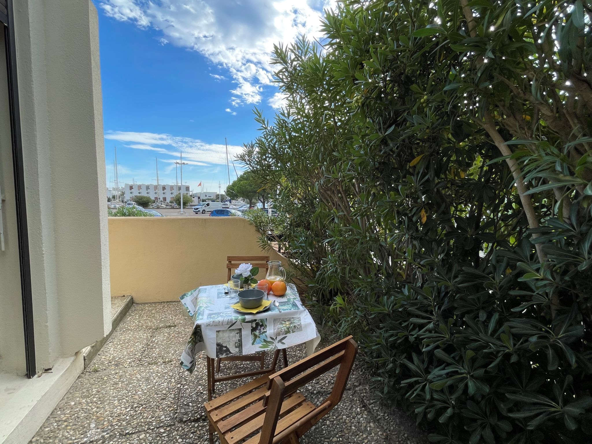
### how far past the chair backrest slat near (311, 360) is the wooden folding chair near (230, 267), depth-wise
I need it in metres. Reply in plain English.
Roughly 1.19 m farther from the camera.

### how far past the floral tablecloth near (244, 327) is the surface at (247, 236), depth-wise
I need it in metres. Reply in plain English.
Roughly 1.84 m farther from the camera.

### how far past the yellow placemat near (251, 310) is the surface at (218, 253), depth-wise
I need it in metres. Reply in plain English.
Roughly 1.72 m farther from the camera.

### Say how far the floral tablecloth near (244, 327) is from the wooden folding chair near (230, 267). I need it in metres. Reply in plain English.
That's roughly 0.84 m.

